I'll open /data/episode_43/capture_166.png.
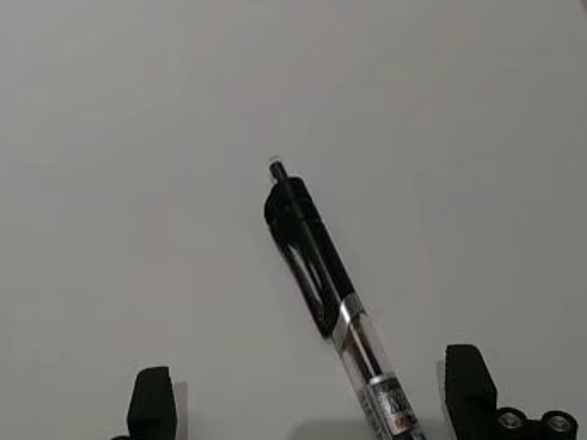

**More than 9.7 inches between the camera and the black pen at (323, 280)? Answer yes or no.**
No

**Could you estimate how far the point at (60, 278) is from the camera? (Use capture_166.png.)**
Roughly 8.1 inches

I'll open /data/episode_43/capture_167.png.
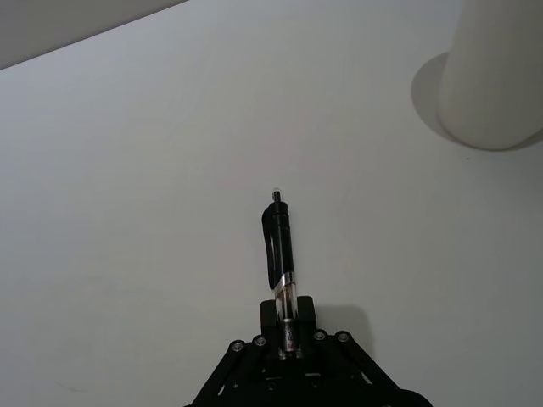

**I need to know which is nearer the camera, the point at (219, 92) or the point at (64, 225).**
The point at (64, 225)

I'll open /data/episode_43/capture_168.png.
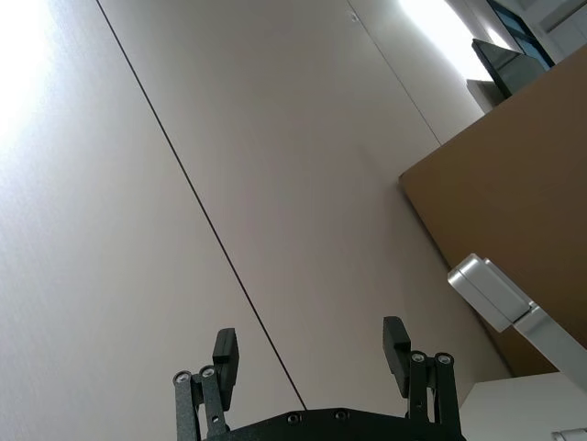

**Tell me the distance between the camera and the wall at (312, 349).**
Roughly 23.8 inches

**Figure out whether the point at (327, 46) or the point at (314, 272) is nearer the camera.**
The point at (314, 272)

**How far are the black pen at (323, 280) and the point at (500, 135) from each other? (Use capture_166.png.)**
Roughly 3.1 inches

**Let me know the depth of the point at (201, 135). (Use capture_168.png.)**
Roughly 26.1 inches

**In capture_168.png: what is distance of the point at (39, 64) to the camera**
Roughly 21.5 inches

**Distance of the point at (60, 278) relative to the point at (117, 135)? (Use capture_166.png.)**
Roughly 2.0 inches

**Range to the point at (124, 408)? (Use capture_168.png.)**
Roughly 16.1 inches

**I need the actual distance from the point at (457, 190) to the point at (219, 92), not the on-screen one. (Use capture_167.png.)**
Roughly 6.8 inches

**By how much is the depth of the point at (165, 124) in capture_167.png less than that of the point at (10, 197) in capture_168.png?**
8.1 inches

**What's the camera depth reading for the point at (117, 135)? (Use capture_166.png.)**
Roughly 8.8 inches

